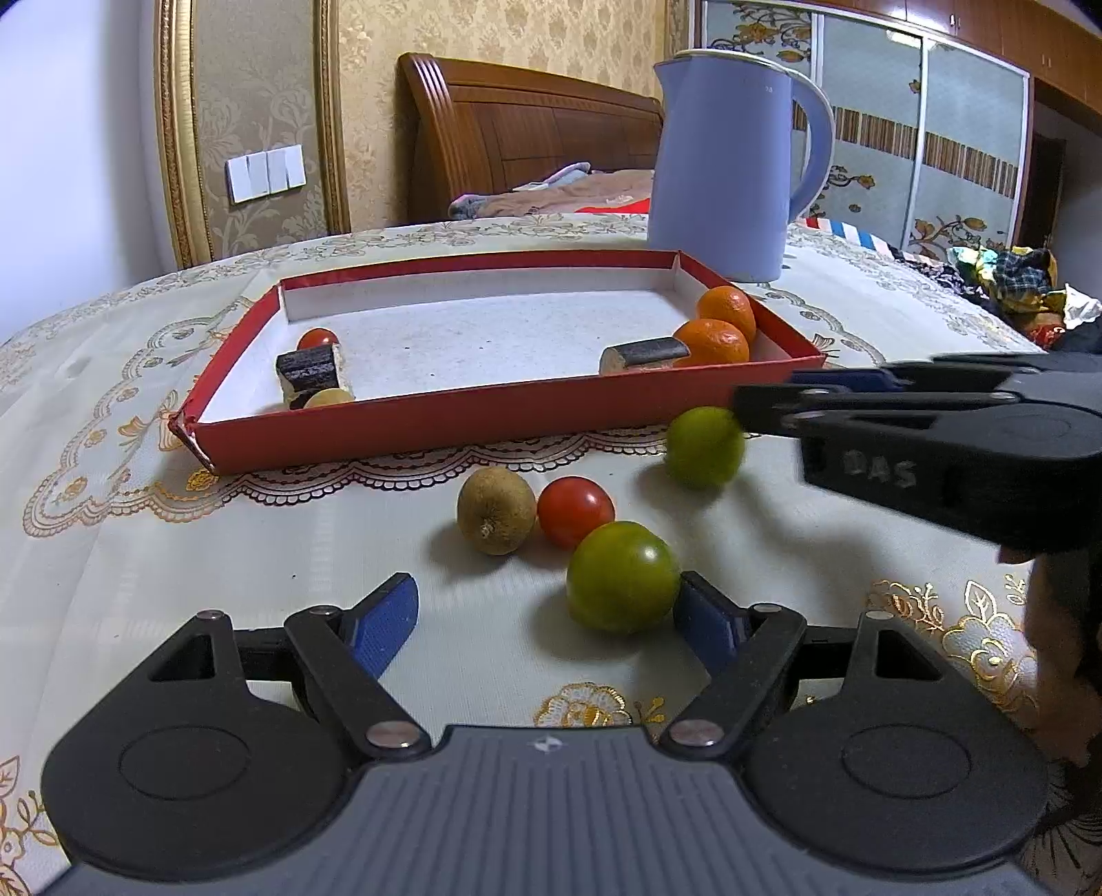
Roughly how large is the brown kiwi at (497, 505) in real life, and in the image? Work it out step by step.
Actual size ≈ 2.7 cm
Edges: (472, 544), (518, 475)
Size in the image = √((518 - 472)² + (544 - 475)²) = 83 px
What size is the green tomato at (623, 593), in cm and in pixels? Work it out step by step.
Actual size ≈ 3.3 cm
Edges: (623, 521), (623, 633)
Size in the image = 633 - 521 = 112 px
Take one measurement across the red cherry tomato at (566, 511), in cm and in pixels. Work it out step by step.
Actual size ≈ 2.4 cm
Edges: (542, 529), (600, 488)
Size in the image = √((600 - 542)² + (529 - 488)²) = 71 px
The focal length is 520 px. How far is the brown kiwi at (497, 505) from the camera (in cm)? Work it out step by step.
Distance from the camera = focal length × actual size / size in the image = 520 × 2.7 / 83 = 16.9 cm
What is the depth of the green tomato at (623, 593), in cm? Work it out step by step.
Distance from the camera = focal length × actual size / size in the image = 520 × 3.3 / 112 = 15.3 cm
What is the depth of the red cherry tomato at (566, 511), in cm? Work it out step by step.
Distance from the camera = focal length × actual size / size in the image = 520 × 2.4 / 71 = 17.6 cm
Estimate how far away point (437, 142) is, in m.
1.045
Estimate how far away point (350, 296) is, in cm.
34.4
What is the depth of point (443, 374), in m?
0.280
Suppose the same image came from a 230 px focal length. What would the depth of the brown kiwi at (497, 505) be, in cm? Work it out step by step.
Distance from the camera = focal length × actual size / size in the image = 230 × 2.7 / 83 = 7.5 cm
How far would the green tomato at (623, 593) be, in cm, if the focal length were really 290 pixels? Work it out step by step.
Distance from the camera = focal length × actual size / size in the image = 290 × 3.3 / 112 = 8.5 cm
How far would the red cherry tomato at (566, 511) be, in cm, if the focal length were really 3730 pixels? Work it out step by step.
Distance from the camera = focal length × actual size / size in the image = 3730 × 2.4 / 71 = 126.1 cm
